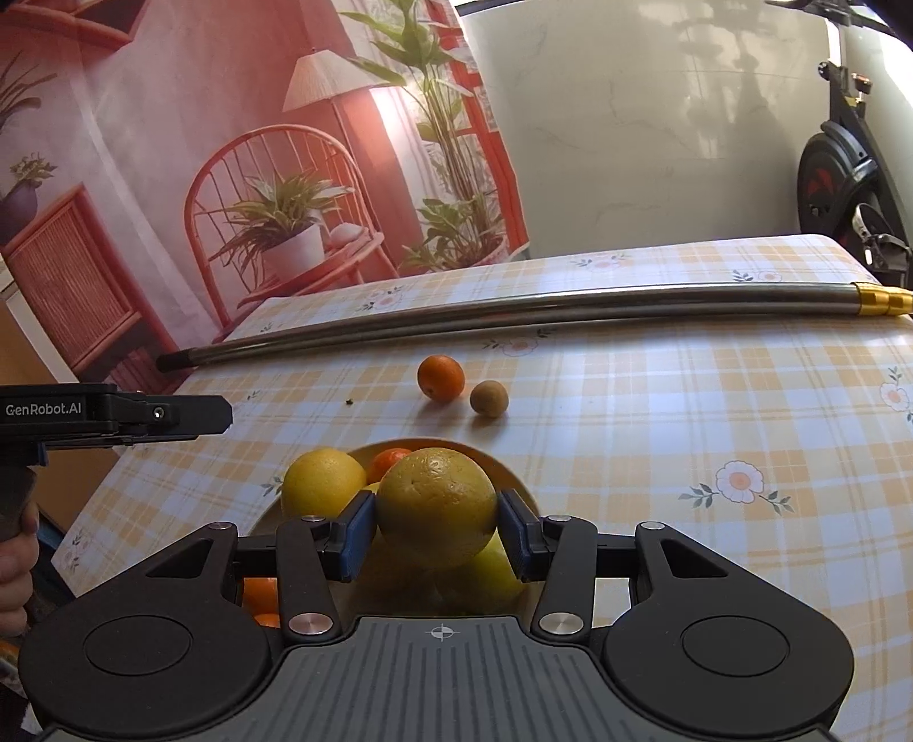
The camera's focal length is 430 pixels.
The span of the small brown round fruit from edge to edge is 2.9 cm.
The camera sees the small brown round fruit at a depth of 29.9 cm.
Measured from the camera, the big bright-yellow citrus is 23.7 cm away.
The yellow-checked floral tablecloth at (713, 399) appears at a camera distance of 24.6 cm.
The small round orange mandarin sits 32.2 cm from the camera.
